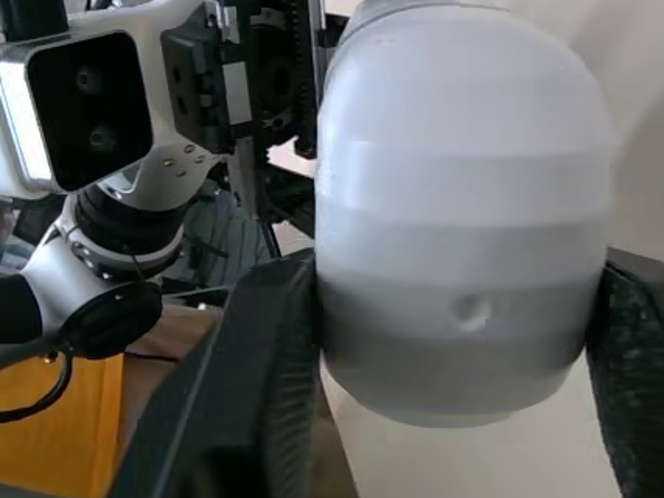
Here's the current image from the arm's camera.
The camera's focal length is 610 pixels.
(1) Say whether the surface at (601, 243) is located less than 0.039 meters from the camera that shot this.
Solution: No
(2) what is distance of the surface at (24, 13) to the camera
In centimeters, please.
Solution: It's 16.6 centimeters away.
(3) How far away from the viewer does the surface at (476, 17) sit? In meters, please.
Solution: That's 0.086 meters.
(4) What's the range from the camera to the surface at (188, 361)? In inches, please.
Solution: 2.8 inches, roughly.
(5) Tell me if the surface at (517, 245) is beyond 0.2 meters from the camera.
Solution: No
